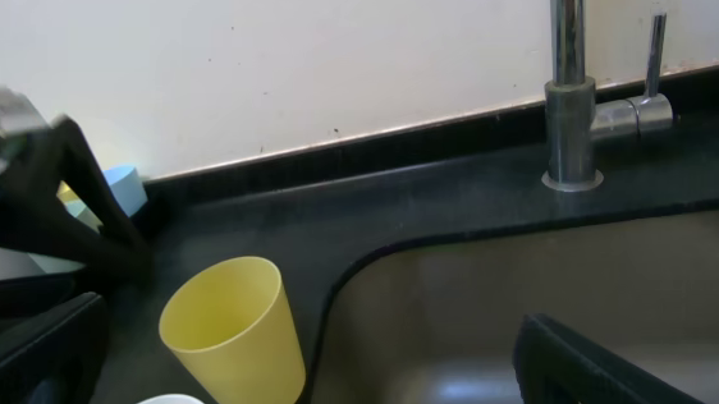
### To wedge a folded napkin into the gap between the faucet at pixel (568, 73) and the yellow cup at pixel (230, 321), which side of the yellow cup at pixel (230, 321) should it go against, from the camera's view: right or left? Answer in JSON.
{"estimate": "right"}

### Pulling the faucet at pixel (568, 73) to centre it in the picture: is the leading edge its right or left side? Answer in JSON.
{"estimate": "left"}

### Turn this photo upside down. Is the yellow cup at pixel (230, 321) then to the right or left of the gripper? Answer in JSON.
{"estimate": "right"}

